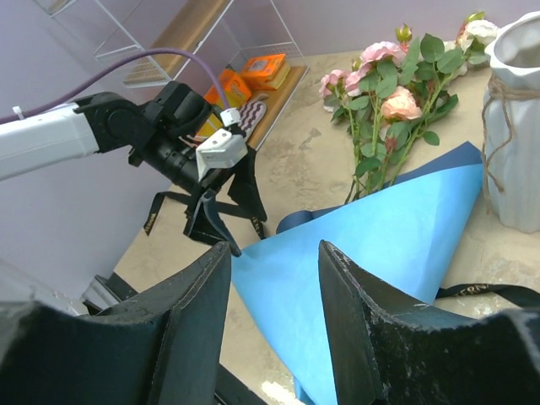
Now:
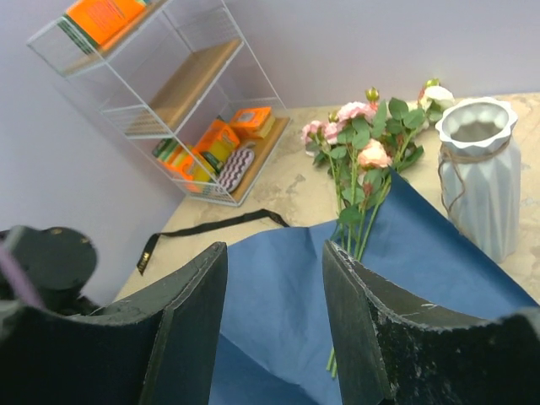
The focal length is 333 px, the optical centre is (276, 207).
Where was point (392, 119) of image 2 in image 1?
[424, 62]
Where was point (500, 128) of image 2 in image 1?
out of view
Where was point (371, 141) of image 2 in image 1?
[398, 88]
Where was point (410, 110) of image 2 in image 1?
[446, 50]
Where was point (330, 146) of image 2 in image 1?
[351, 98]
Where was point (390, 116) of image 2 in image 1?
[421, 59]
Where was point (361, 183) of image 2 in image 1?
[383, 138]
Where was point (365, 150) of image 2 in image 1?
[391, 99]
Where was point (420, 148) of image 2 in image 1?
[454, 97]
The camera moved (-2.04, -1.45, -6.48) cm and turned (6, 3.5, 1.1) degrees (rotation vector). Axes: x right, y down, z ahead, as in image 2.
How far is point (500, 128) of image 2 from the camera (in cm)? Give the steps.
Match in image 1: out of view, so can't triangulate
Depth ≈ 33.6 cm
